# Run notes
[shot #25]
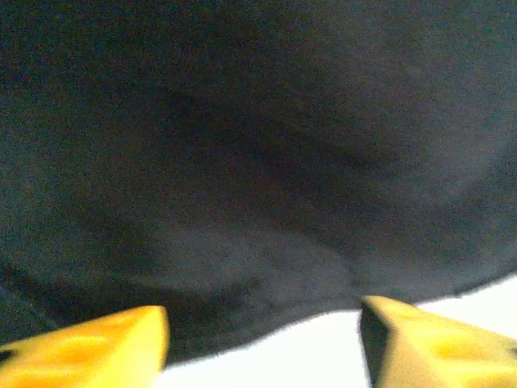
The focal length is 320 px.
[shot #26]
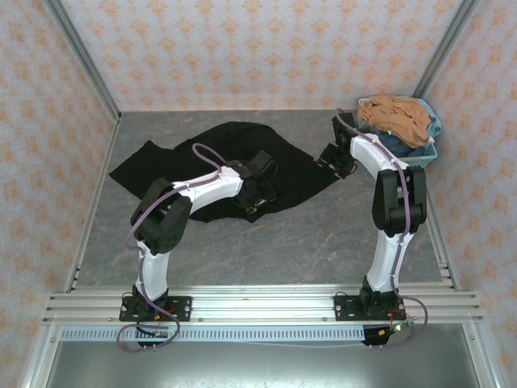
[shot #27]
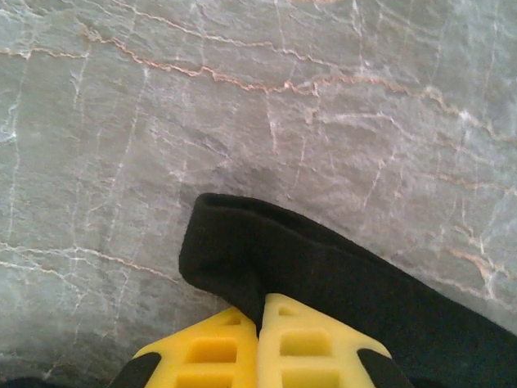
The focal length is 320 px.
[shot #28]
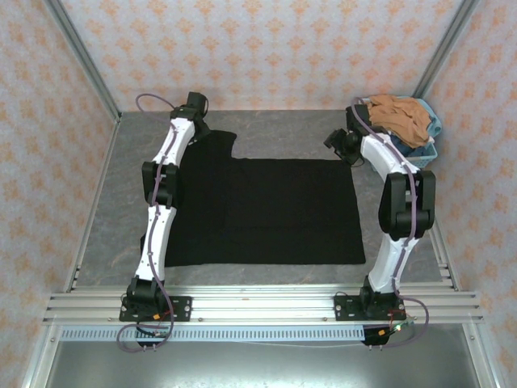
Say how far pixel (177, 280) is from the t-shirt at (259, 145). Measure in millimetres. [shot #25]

58 mm.

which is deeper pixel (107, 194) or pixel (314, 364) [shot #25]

Pixel (314, 364).

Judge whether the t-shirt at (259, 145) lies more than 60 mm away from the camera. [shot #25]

Yes.

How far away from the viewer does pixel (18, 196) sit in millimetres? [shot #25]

92 mm.

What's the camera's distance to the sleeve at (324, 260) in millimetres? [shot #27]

97 mm.

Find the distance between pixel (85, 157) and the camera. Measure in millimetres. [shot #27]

93 mm.

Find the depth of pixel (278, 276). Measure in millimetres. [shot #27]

98 mm.

